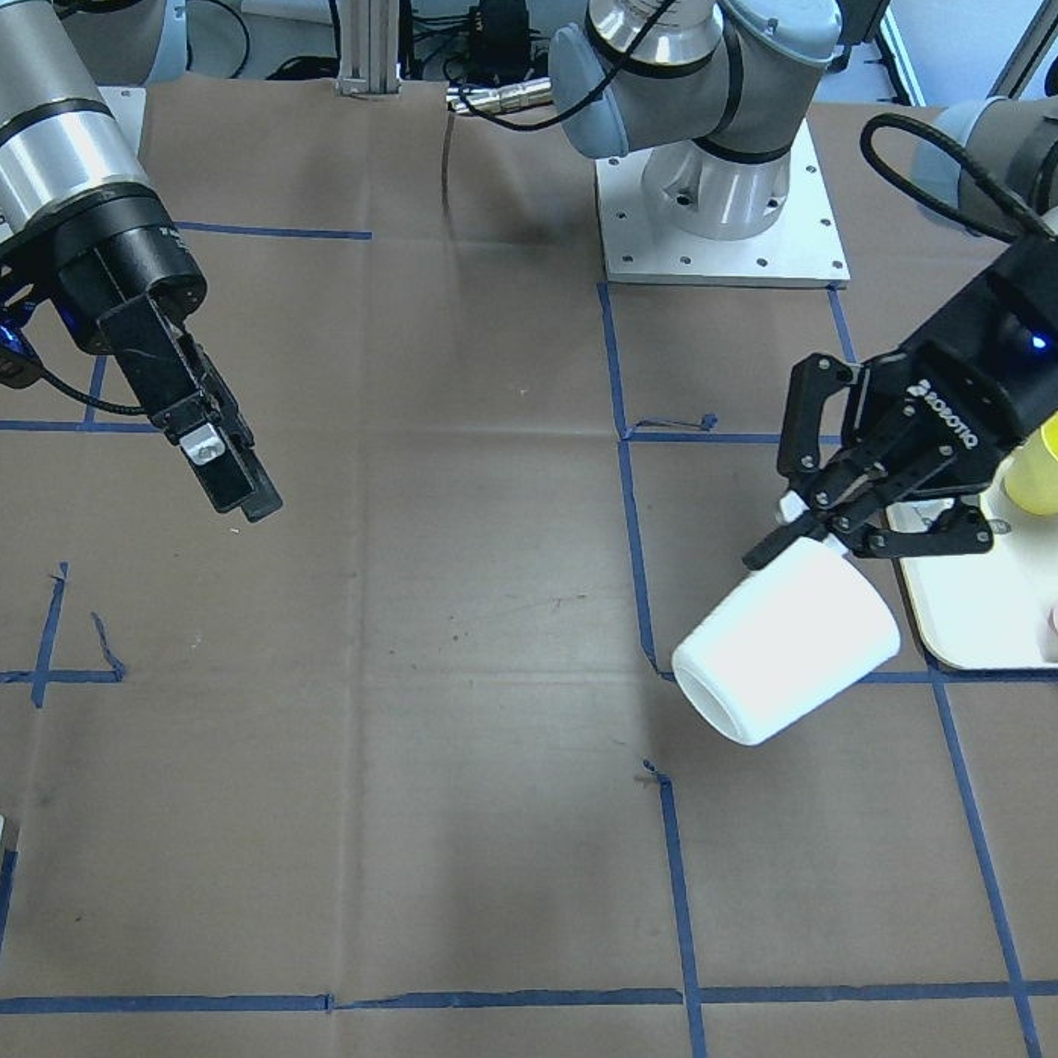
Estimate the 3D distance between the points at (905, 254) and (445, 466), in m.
0.563
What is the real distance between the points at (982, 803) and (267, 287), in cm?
77.9
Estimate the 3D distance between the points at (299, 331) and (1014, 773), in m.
0.729
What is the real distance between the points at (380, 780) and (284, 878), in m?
0.099
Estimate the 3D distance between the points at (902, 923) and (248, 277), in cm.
80.6
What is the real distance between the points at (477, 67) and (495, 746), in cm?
177.8
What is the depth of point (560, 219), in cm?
111.3
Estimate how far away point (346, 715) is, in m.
0.837
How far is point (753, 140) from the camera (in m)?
1.006
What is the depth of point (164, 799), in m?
0.798
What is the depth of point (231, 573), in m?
0.897
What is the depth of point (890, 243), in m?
1.130
